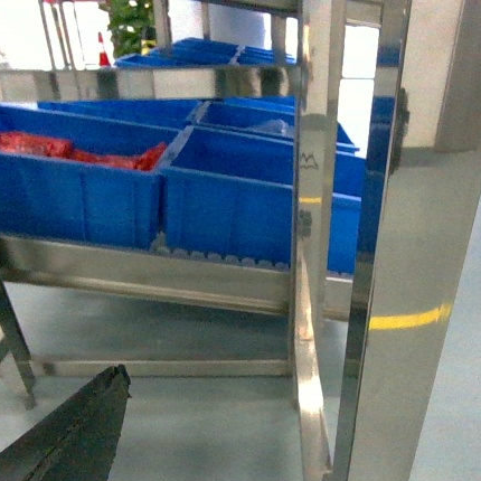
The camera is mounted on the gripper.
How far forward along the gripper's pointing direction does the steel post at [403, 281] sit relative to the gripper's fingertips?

About 0.094 meters.

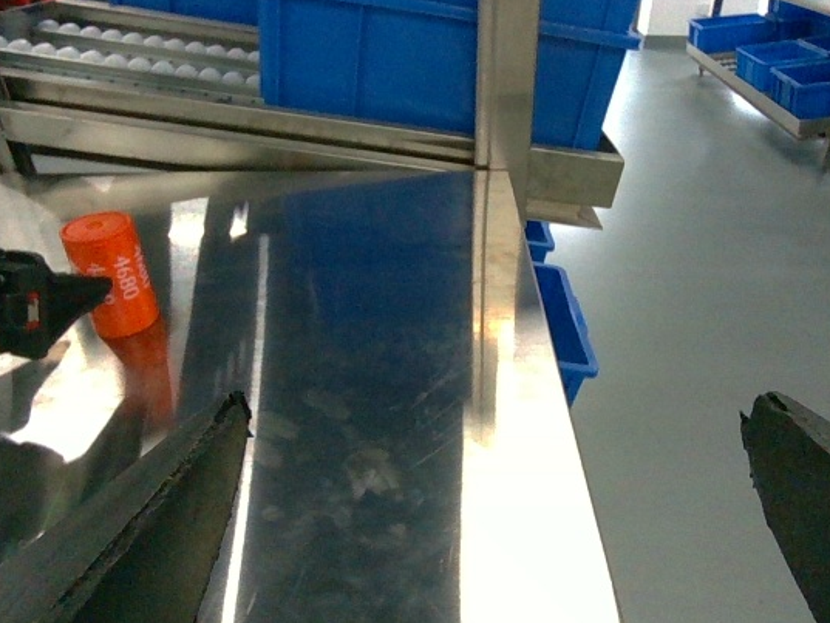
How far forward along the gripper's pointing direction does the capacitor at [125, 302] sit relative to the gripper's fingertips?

About 0.297 meters.

